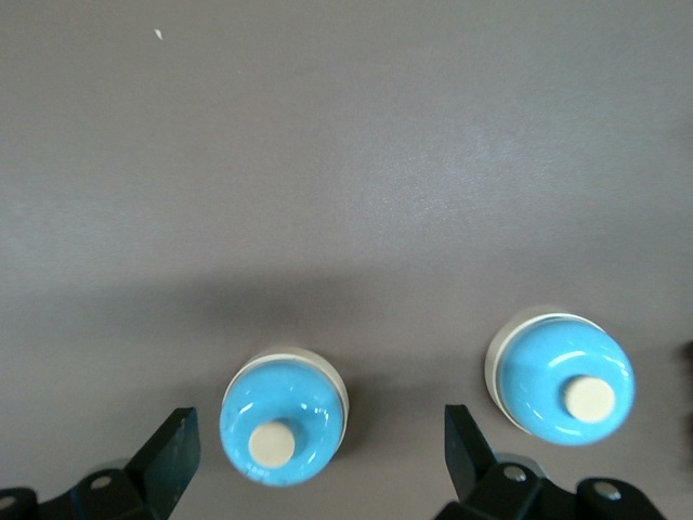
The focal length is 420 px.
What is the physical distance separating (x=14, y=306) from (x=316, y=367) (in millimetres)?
167

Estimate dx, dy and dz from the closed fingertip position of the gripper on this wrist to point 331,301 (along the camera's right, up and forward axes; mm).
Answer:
(2, 39, 53)

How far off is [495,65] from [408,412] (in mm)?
181

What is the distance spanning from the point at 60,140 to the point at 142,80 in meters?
0.05

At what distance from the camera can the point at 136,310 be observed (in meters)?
0.22

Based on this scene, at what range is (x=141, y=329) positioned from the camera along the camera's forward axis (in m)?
0.22

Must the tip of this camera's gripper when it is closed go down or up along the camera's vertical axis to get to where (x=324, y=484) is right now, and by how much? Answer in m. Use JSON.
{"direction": "down", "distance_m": 0.060}

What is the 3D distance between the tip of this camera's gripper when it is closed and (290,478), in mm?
52

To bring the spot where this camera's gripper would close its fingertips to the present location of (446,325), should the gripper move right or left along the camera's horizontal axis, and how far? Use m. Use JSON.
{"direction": "right", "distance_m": 0.061}

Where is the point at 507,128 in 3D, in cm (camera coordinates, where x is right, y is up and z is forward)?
(7.9, 6.6, 20.8)

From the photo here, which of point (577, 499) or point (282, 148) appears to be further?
point (282, 148)

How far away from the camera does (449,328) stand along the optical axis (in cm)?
21.6

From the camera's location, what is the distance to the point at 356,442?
0.727 feet

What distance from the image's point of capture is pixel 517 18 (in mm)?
204

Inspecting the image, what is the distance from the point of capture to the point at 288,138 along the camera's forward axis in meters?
0.21

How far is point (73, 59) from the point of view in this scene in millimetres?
214

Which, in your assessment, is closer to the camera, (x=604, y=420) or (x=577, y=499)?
(x=577, y=499)

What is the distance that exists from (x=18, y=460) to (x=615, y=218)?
1.121 ft

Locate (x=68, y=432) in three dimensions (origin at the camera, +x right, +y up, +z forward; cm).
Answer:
(-15.3, -9.3, 22.7)

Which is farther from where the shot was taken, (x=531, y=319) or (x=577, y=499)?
(x=531, y=319)

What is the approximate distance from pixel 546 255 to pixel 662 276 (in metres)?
0.06

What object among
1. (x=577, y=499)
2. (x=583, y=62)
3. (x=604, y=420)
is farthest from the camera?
(x=583, y=62)

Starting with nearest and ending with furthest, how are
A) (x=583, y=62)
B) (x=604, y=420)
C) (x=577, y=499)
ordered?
(x=577, y=499)
(x=604, y=420)
(x=583, y=62)

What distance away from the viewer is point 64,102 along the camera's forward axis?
0.707 feet

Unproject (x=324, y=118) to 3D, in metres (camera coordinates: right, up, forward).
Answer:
(-0.012, 0.072, 0.211)

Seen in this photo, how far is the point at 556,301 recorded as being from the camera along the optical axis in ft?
0.70

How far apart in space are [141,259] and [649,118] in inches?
10.50
